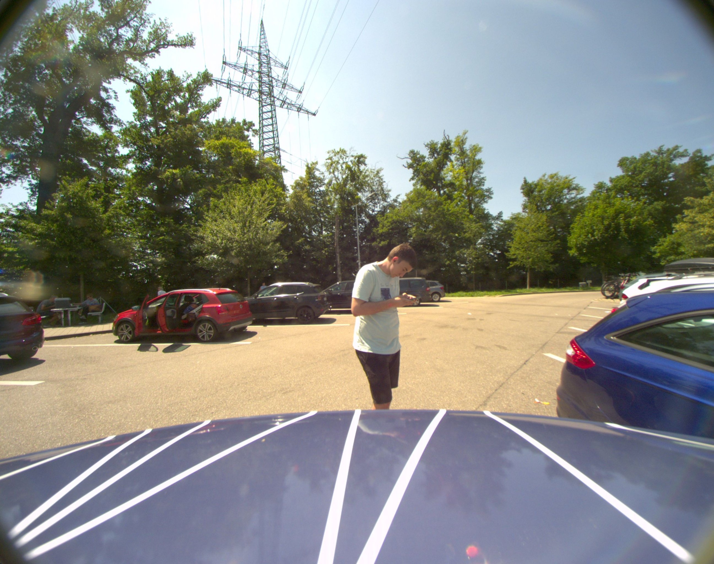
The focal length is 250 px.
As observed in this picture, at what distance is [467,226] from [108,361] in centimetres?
3087

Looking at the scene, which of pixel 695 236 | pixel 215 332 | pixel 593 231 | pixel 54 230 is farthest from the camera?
pixel 593 231

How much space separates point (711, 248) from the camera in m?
13.7

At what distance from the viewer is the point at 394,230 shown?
30.4 metres

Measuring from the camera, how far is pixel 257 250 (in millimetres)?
16838

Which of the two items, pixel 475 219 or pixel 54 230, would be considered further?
pixel 475 219

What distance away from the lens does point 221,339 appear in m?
7.88

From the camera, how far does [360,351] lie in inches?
77.3

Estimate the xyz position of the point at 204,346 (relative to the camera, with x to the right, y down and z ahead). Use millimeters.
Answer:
(-4142, 1661, 6767)

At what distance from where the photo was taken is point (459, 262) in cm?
2876

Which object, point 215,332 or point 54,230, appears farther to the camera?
point 54,230

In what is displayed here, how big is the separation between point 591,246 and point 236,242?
32.9 metres

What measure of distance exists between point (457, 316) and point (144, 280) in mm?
21562

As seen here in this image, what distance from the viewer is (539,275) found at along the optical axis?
1408 inches

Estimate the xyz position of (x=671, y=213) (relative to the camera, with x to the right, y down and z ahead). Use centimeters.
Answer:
(5653, -1289, 4527)

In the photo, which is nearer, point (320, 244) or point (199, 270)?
point (199, 270)

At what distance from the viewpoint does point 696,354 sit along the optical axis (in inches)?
50.4

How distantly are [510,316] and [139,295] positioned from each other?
2383cm

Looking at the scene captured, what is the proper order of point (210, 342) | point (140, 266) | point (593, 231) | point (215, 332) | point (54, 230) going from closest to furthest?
point (215, 332) < point (210, 342) < point (54, 230) < point (140, 266) < point (593, 231)

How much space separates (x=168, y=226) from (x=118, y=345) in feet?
54.9

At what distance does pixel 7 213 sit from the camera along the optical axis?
17845 mm

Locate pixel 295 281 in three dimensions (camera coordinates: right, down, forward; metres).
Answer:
(-5.83, -0.31, 23.11)

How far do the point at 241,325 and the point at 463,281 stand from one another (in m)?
31.4
